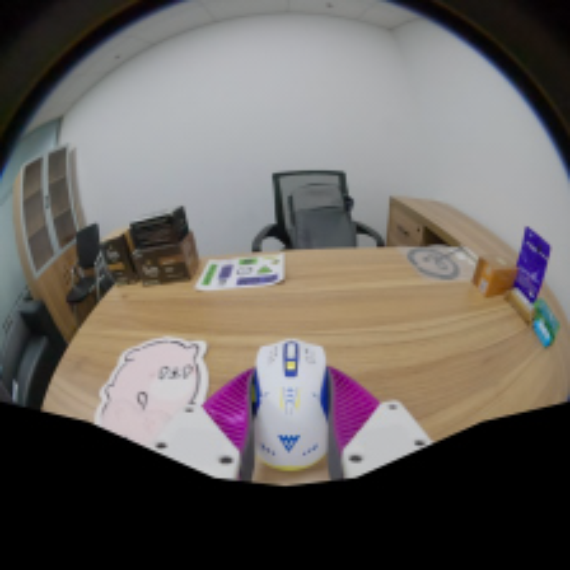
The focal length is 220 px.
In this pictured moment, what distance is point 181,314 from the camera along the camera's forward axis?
40.3cm

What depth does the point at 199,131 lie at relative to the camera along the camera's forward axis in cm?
124.0

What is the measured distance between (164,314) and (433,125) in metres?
2.11

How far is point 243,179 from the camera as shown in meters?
1.47

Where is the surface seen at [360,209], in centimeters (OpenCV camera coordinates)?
(57.6, -57.5, 158.7)

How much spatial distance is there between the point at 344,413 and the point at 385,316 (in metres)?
0.30

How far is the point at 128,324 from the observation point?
1.250 feet

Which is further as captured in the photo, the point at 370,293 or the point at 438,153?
the point at 438,153

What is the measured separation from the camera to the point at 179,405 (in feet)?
0.77

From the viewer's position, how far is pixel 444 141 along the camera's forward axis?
1166 millimetres

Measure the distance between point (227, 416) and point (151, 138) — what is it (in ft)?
6.38

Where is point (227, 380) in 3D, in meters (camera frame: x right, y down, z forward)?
(-0.079, 0.131, 0.278)

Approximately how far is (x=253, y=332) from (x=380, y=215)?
63.43 inches

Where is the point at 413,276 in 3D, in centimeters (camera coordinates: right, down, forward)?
(29.4, -1.9, 45.1)

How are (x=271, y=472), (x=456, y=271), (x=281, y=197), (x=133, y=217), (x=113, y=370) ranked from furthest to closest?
(x=133, y=217)
(x=281, y=197)
(x=456, y=271)
(x=113, y=370)
(x=271, y=472)

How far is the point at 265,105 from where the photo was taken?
116.5 centimetres

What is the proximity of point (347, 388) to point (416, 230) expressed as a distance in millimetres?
1084

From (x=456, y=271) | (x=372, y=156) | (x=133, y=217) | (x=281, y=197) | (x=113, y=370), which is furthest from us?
(x=133, y=217)

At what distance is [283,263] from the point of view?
53.6 cm

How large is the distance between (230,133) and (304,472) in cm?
173.0

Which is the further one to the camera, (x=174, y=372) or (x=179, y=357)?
(x=179, y=357)

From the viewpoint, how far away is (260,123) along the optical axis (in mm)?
1244

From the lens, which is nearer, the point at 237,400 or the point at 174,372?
the point at 237,400
